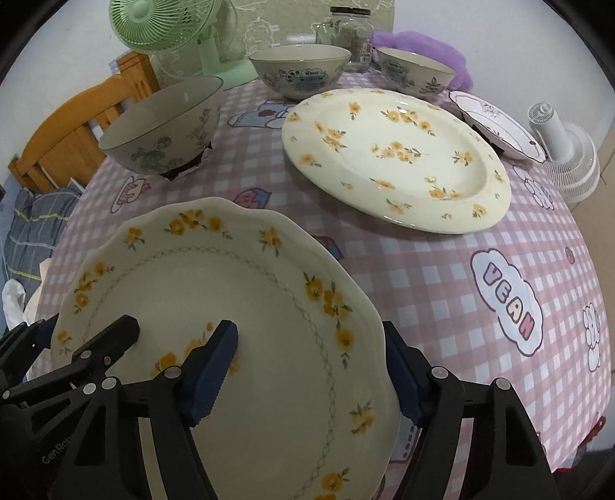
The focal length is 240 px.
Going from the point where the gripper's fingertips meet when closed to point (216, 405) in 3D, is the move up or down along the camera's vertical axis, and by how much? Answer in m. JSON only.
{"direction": "down", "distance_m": 0.039}

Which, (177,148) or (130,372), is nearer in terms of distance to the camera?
(130,372)

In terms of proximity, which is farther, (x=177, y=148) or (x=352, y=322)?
(x=177, y=148)

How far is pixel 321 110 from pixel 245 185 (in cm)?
10.1

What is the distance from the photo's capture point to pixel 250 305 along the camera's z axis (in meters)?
0.12

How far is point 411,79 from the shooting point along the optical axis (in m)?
0.23

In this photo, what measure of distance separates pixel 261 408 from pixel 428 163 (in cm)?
22.9

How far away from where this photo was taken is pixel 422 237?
0.15 meters

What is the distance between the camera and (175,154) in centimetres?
15.3

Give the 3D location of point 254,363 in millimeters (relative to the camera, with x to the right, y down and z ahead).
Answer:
(-26, 52, 114)

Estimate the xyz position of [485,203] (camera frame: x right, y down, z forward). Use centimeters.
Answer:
(12.7, -4.2, 12.7)

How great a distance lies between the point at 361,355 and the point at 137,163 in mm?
203

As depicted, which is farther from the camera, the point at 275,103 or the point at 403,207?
the point at 275,103

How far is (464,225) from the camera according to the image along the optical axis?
0.388 ft

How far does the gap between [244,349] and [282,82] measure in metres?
0.27

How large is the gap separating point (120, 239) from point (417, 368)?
18.1 cm

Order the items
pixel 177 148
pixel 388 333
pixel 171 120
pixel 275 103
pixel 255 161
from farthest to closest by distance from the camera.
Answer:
pixel 275 103 > pixel 255 161 > pixel 177 148 > pixel 171 120 > pixel 388 333

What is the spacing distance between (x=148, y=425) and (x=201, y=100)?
0.882 ft

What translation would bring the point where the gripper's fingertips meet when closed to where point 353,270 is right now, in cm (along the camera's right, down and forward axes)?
(2.8, -3.3, 1.5)

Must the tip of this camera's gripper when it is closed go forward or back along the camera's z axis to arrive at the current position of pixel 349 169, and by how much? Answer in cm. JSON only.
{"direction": "forward", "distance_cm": 2.1}

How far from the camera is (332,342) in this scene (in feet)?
0.34

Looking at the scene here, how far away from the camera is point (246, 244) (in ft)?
0.41

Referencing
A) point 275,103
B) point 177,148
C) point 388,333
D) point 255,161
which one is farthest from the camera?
point 275,103

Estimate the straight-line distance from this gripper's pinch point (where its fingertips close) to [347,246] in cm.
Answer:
5.9

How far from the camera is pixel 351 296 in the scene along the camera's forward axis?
0.320 ft

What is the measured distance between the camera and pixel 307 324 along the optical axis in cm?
11.2

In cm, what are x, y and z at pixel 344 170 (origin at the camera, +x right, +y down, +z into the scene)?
(2.5, -6.0, 14.2)
